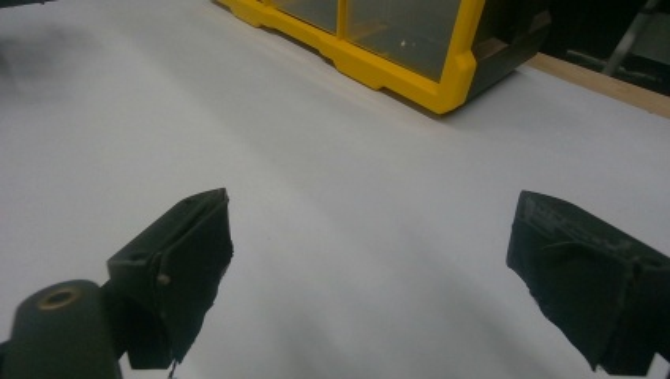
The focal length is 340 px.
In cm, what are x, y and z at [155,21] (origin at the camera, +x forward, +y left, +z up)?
(41.3, 21.6, 20.5)

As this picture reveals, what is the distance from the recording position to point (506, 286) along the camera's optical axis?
177 millimetres

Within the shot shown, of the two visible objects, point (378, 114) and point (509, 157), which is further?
point (378, 114)

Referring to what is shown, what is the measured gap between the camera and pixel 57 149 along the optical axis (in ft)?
0.806

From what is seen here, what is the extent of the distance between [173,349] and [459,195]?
195 mm

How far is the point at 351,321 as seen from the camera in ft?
0.537

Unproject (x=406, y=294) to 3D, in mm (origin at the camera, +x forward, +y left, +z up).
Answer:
(174, -37, -53)

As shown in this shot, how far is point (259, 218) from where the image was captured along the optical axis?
206mm

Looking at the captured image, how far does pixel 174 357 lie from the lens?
6.7 centimetres

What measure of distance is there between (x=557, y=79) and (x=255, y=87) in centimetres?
29.1

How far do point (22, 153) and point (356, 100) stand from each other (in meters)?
0.253

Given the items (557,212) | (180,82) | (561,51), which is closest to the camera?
(557,212)

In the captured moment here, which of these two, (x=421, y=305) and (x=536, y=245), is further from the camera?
(x=421, y=305)

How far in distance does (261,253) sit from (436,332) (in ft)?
0.321

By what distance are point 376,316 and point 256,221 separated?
0.288 feet

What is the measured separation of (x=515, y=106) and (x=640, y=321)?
0.275 meters

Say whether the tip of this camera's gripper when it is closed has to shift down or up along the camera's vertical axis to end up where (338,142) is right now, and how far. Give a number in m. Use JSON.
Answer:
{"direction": "up", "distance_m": 0.044}

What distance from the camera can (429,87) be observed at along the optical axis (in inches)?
10.66

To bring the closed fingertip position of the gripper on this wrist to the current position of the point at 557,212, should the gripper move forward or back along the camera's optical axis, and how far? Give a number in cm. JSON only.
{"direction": "back", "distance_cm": 3.6}

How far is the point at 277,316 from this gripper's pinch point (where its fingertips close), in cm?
8.2

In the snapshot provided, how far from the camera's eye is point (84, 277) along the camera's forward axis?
176 millimetres

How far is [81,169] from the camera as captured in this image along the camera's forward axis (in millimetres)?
232

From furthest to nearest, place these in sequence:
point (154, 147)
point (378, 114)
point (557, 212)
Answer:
1. point (378, 114)
2. point (154, 147)
3. point (557, 212)

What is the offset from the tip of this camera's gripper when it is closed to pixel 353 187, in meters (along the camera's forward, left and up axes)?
(0.113, -0.004, 0.010)

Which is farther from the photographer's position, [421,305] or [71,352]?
[421,305]

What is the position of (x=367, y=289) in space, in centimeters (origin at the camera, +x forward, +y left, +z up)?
(17.5, -1.7, -5.1)

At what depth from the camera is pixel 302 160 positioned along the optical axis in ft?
0.796
